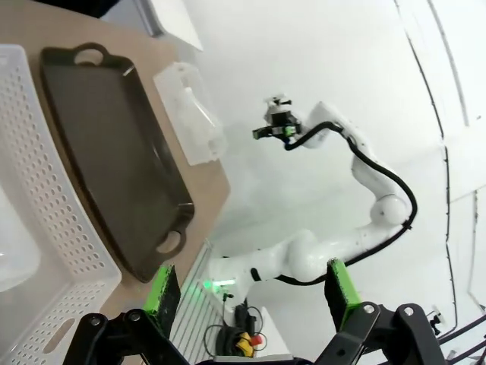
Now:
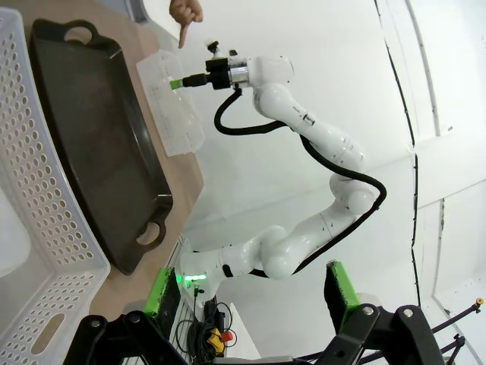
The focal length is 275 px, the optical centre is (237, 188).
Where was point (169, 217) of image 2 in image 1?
[191, 225]
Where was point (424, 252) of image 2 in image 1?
[459, 247]
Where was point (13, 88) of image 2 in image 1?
[23, 116]
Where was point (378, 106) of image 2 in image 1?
[403, 100]
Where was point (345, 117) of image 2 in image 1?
[371, 114]
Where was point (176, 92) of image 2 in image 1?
[195, 102]
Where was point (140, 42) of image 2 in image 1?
[156, 56]
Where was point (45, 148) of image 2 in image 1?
[55, 169]
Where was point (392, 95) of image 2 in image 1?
[416, 88]
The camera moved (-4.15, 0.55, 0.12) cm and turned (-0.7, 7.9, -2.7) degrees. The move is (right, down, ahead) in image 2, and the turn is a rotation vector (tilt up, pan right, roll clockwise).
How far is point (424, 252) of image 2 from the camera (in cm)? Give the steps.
Match in image 1: (459, 247)
Lens distortion: too large to triangulate
Depth ~ 148.7 cm
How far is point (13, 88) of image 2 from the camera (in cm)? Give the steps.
Match in image 1: (23, 116)
Lens distortion: too large to triangulate
Depth ~ 19.9 cm
